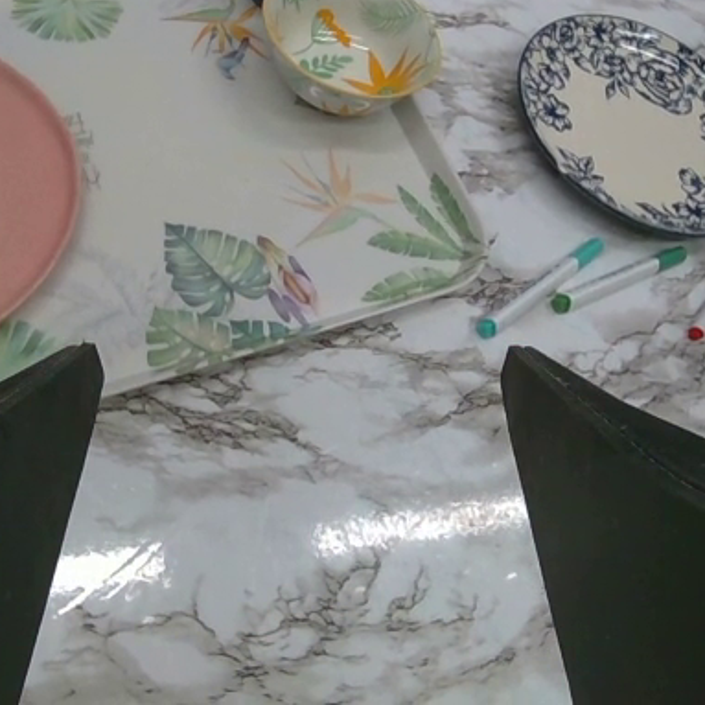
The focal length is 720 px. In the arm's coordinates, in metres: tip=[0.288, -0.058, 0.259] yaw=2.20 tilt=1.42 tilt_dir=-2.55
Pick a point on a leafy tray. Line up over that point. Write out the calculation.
Leafy tray: pixel (199, 135)
Where the gripper would land: (202, 561)
Error right in the image ≈ -0.025 m
Error up in the image ≈ 0.253 m
Image right, in the arm's axes = (cos(yaw), sin(yaw)) = (cos(2.20), sin(2.20)) = (-0.589, 0.808)
Image up, in the arm's axes = (-sin(yaw), cos(yaw)) = (-0.808, -0.589)
Move = error right × image right + error up × image up = -0.025 × (-0.589, 0.808) + 0.253 × (-0.808, -0.589) = (-0.190, -0.169) m
New position = tip + move = (0.288, -0.058) + (-0.190, -0.169) = (0.098, -0.227) m
Length of the move = √((-0.190)² + (-0.169)²) = 0.254 m
Lined up already (within 0.02 m)? 0.254 ≥ 0.02, so no
